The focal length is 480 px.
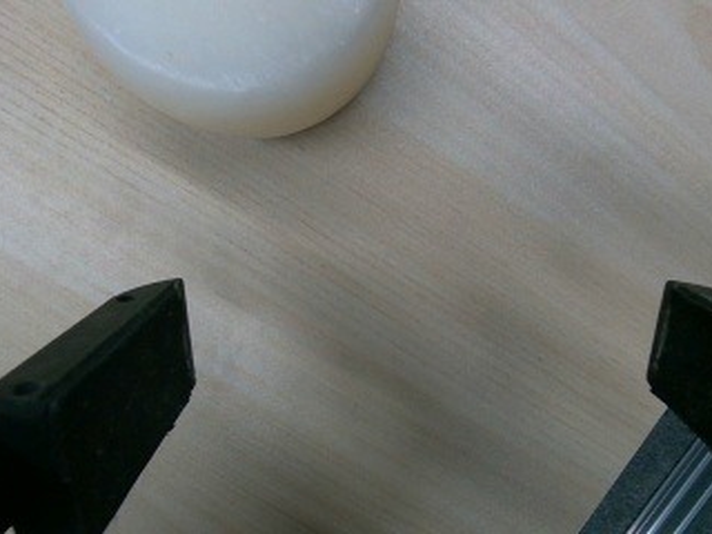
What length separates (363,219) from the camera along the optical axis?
0.416 ft

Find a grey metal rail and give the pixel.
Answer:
(681, 488)

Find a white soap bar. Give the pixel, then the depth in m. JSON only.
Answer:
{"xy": [230, 54], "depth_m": 0.087}

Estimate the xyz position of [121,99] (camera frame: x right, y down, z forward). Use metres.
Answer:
(-0.059, -0.042, 0.123)

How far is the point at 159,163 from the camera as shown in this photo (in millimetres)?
125

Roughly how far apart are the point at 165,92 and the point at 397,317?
76 millimetres

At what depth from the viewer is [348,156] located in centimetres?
12.5

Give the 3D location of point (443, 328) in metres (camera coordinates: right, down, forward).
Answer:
(0.024, 0.017, 0.130)

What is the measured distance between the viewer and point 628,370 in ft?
0.433

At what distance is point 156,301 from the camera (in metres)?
0.083

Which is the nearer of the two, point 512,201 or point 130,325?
point 130,325

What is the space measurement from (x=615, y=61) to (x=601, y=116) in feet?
0.047

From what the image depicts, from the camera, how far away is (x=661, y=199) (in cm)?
12.6

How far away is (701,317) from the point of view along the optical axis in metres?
0.075

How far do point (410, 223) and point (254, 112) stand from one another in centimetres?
5.2

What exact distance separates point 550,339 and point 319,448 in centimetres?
7.1

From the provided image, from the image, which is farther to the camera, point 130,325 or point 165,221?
point 165,221

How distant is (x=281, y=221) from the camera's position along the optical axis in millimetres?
127
